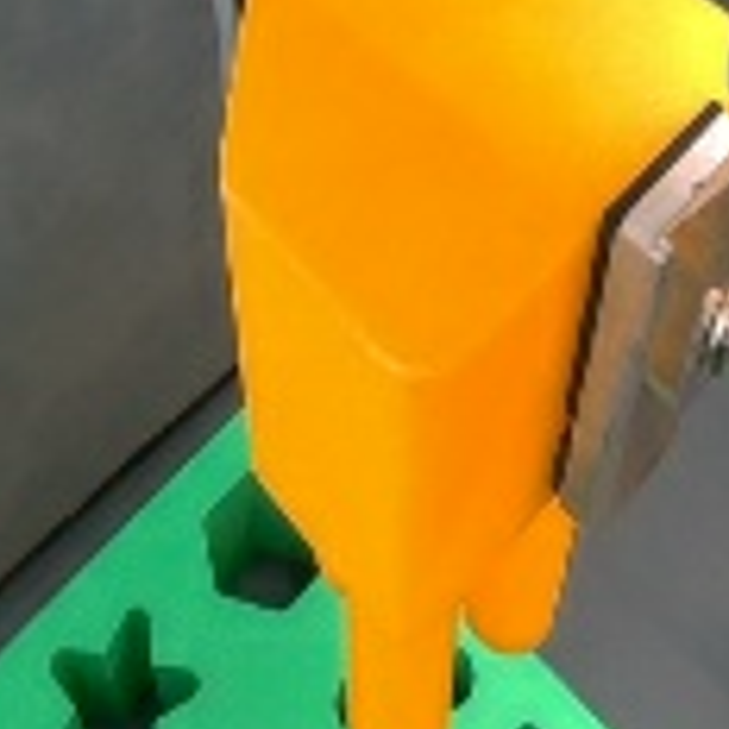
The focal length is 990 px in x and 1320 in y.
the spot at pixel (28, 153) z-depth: 0.396 meters
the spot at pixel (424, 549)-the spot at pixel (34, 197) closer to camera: the spot at pixel (424, 549)
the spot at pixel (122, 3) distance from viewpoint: 0.409 meters
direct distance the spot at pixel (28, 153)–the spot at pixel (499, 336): 0.329 meters
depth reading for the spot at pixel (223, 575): 0.426 meters
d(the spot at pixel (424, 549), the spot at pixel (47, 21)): 0.315 meters
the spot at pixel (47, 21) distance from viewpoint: 0.385 meters
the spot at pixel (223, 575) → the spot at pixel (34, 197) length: 0.141 meters
